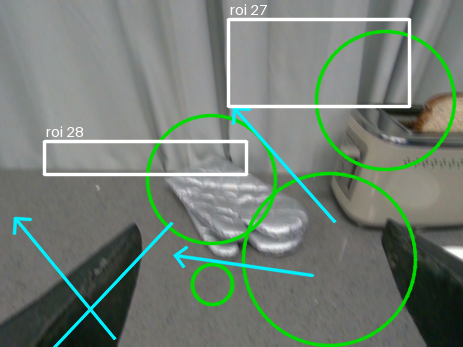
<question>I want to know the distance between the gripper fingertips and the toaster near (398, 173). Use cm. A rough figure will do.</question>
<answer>around 43cm</answer>
